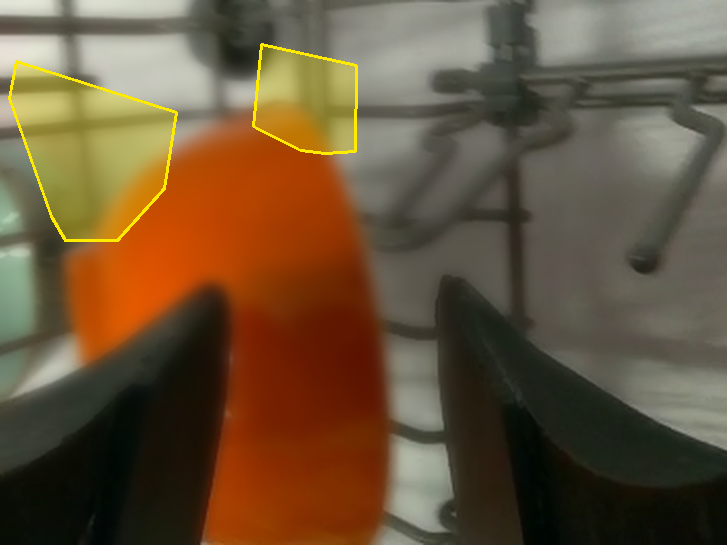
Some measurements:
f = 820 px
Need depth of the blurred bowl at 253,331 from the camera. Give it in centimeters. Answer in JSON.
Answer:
{"result_cm": 16.4}
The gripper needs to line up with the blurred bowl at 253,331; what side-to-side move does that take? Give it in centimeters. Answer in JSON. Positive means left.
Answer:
{"left_cm": 1.7}
